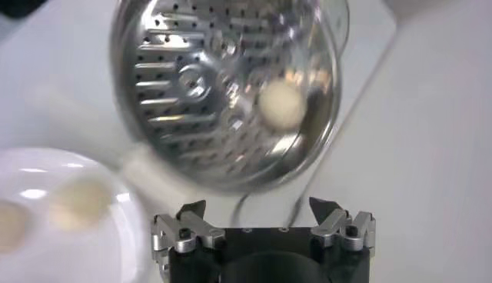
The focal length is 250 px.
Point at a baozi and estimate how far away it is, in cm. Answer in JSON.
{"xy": [280, 102], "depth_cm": 35.6}
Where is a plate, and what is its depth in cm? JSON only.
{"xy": [47, 166], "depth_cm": 38.6}
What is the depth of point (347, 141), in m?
0.606
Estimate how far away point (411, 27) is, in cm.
70.9
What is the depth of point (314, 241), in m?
0.151
